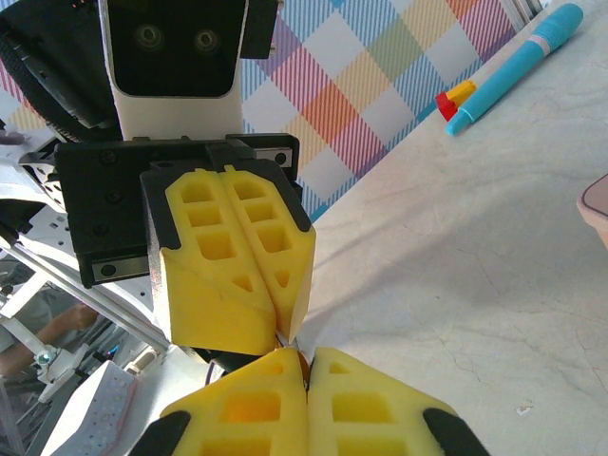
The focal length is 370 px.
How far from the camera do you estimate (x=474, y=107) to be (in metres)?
0.55

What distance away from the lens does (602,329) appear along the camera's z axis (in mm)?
257

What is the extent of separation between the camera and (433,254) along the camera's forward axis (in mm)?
430

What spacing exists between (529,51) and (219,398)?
0.64 meters

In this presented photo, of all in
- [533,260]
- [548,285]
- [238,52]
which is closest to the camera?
[238,52]

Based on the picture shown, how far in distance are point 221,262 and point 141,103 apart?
0.244 ft

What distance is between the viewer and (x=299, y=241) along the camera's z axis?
0.393 feet

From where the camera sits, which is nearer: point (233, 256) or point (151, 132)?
point (233, 256)

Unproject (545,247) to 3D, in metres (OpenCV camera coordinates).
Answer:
(0.221, 0.016, 0.332)

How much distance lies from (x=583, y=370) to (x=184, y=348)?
0.27 metres

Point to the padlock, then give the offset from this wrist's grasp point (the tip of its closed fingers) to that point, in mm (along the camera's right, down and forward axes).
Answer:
[298,367], offset (-2, -6, -13)

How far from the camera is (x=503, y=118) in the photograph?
517 millimetres

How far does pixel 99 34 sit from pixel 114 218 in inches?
3.82

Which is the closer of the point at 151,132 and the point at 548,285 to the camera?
the point at 151,132

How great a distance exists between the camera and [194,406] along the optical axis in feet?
0.22

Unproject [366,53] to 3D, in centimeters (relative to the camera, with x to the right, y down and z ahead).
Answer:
(12.9, -34.1, 72.0)

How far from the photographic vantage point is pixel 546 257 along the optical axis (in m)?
0.33

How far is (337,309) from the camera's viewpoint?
1.605 ft
